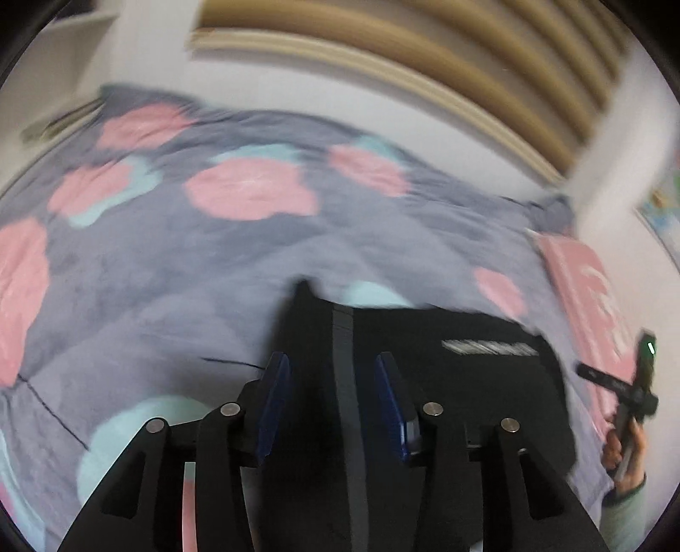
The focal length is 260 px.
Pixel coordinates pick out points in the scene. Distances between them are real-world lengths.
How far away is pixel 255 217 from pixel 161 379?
262mm

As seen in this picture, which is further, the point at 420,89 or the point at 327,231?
the point at 420,89

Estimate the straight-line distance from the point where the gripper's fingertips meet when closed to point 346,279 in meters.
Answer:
0.246

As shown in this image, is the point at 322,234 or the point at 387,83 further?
the point at 387,83

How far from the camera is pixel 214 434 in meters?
0.060

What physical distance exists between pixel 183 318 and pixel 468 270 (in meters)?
0.518

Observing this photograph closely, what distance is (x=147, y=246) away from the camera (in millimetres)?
281

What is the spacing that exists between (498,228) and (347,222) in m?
0.538

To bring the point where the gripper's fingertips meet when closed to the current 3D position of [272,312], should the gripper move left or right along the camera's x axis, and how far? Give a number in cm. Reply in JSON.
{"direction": "left", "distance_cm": 7.3}

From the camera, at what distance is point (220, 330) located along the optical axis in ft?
0.867

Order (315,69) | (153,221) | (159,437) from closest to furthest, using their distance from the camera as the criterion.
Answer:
(159,437) → (153,221) → (315,69)

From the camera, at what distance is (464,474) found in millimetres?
46

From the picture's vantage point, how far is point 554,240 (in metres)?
0.674

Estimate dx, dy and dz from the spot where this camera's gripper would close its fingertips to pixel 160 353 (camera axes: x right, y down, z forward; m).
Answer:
(-0.179, 0.030, 0.090)

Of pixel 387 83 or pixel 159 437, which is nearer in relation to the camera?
pixel 159 437

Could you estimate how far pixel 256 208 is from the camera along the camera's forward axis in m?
0.385

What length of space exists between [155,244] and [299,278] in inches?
8.05

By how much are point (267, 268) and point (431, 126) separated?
0.680 meters

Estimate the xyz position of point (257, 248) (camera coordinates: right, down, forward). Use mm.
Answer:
(-106, -57, 345)

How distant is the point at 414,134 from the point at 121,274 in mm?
807

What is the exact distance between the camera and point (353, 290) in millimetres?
362

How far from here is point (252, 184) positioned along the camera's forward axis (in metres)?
0.416

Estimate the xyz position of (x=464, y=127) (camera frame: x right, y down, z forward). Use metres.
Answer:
(0.404, -0.511, 0.638)

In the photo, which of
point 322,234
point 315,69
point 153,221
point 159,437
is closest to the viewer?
point 159,437

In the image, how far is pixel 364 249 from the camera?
0.425m

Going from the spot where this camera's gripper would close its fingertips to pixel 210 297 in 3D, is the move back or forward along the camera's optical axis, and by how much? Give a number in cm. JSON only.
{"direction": "forward", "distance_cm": 15.0}

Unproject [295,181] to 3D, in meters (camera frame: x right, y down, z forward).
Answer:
(-0.077, -0.204, 0.464)
